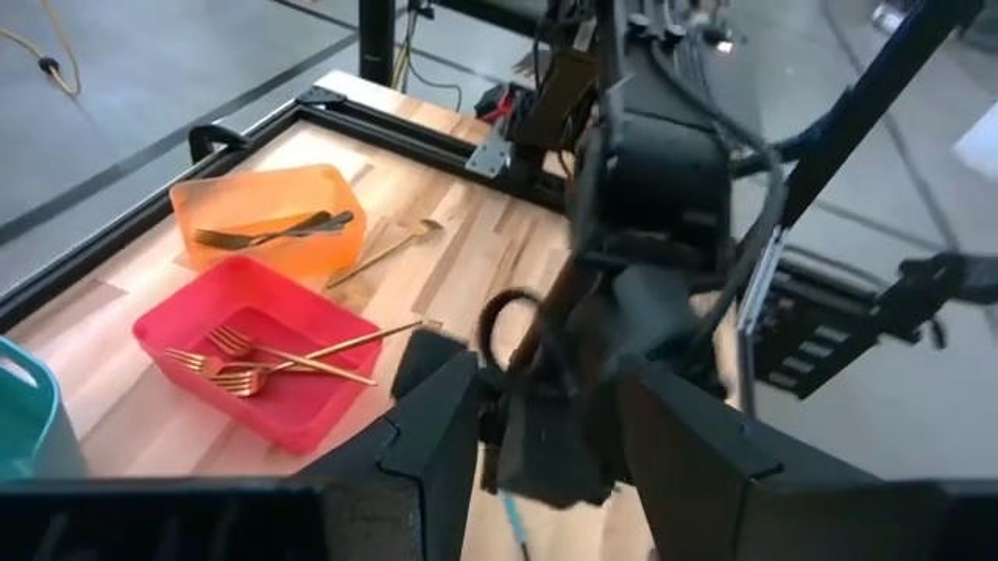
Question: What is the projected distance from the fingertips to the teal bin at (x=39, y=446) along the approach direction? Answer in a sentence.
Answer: Measured along the approach axis, the fingertips are short of the teal bin at (x=39, y=446) by 158 mm.

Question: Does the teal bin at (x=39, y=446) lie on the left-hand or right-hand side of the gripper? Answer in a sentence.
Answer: Compared with the jaws, the teal bin at (x=39, y=446) is off to the left.

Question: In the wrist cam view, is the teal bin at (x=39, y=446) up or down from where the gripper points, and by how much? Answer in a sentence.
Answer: In end-effector coordinates, the vertical delta from the gripper's pointing axis to the teal bin at (x=39, y=446) is 143 mm down.

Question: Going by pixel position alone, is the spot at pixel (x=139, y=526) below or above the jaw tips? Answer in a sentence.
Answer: The spot at pixel (x=139, y=526) appears below the jaw tips in the shot.

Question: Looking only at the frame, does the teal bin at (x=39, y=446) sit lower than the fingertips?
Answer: Yes.

